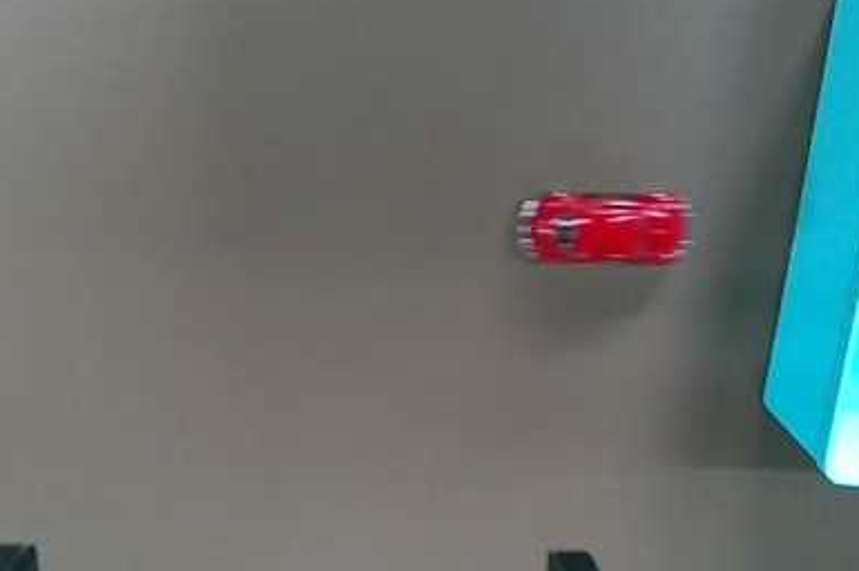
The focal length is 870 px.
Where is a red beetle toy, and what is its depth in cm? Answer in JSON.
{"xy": [563, 228], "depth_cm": 57.1}
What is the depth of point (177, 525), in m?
0.634
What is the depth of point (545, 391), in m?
0.618
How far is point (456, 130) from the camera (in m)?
0.578
